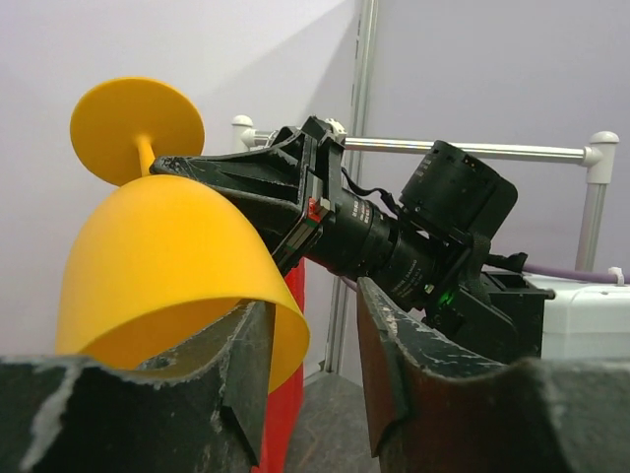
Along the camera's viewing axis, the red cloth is 57.9 centimetres out.
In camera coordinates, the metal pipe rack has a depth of 47.0 centimetres.
